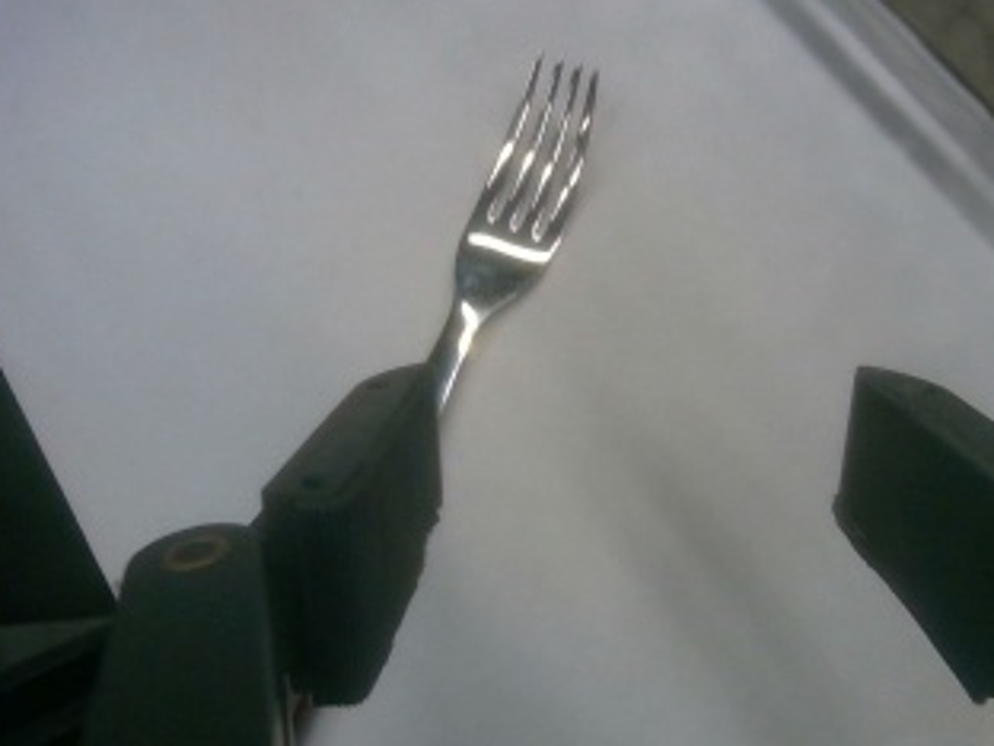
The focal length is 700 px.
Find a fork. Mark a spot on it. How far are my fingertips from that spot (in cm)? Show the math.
Where the fingertips would meet: pixel (633, 404), depth: about 11.2 cm
Fork: pixel (517, 224), depth: about 18.1 cm
Forward = object depth - fingertip depth = 18.1 - 11.2 = 6.9 cm
Right of the fingertips: about -2.5 cm
Down from the fingertips: about -4.3 cm
Straight-line distance = sqrt(forward^2 + right^2 + down^2) = sqrt(6.9^2 + (-2.5)^2 + (-4.3)^2) = 8.5 cm
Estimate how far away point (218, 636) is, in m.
0.054
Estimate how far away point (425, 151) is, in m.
0.187
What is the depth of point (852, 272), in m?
0.174
